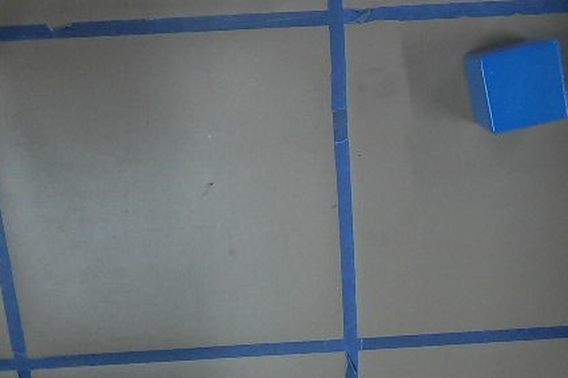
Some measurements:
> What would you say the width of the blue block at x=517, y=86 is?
around 5.9 cm
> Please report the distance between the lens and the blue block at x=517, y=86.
around 38.0 cm
